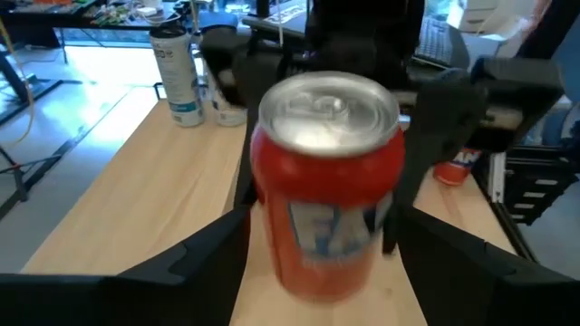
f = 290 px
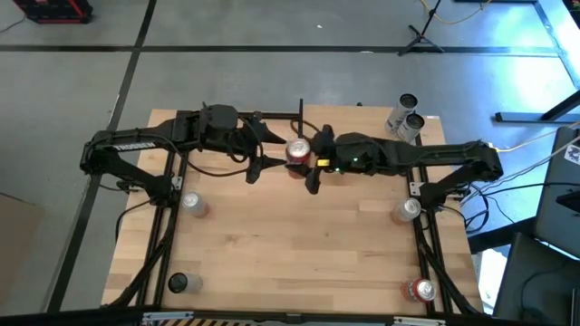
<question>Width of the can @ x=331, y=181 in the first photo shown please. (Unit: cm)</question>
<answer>Around 5.8 cm.</answer>
